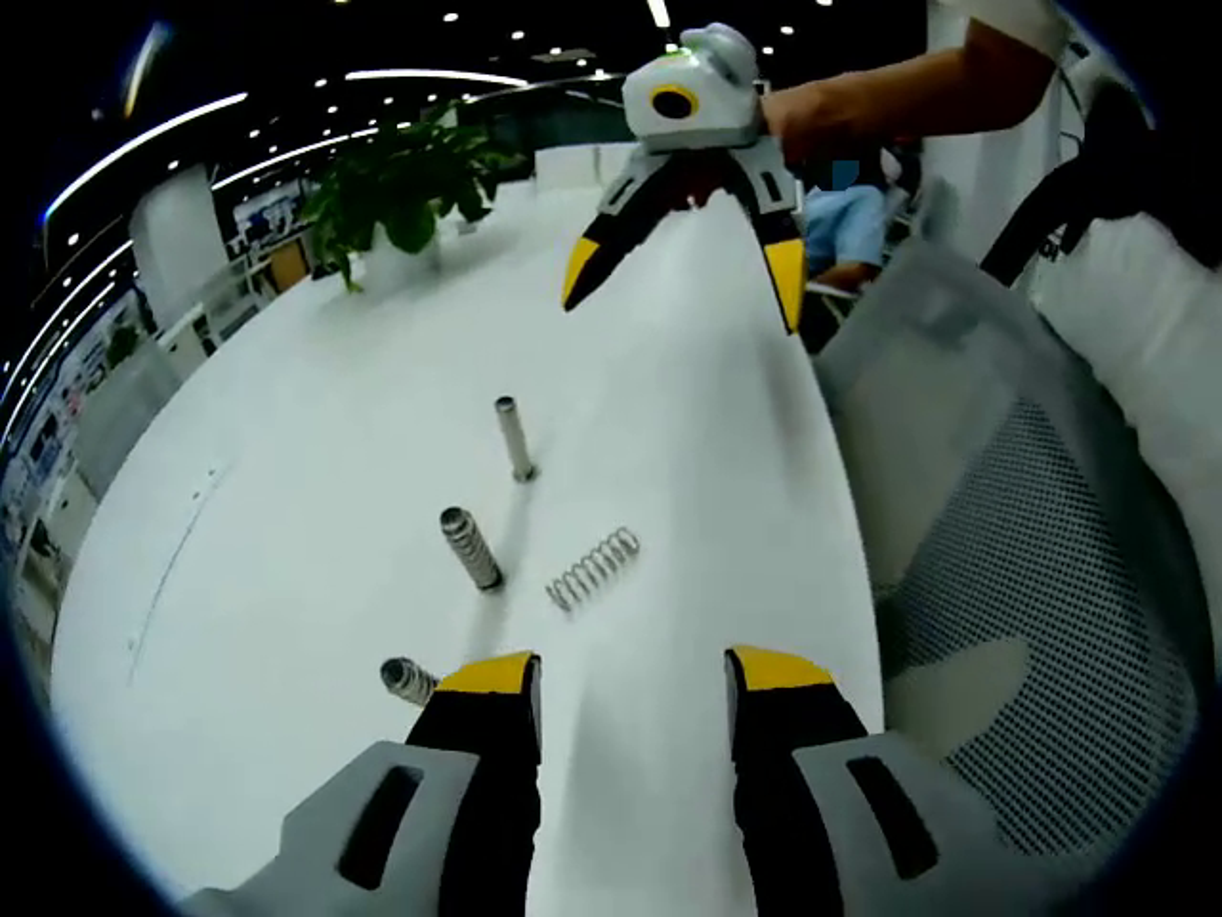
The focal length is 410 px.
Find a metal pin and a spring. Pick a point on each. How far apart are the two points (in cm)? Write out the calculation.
Metal pin: at (506, 409), depth ≈ 21.5 cm
Spring: at (617, 549), depth ≈ 21.7 cm
Offset in the image plane ≈ 9.7 cm
Depth offset = 21.7 - 21.5 = 0.2 cm
Distance = √(offset in the image plane² + depth offset²) = √(9.7² + 0.2²) = 9.7 cm
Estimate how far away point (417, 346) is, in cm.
39.1
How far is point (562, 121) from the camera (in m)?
3.547
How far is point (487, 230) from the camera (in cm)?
74.9
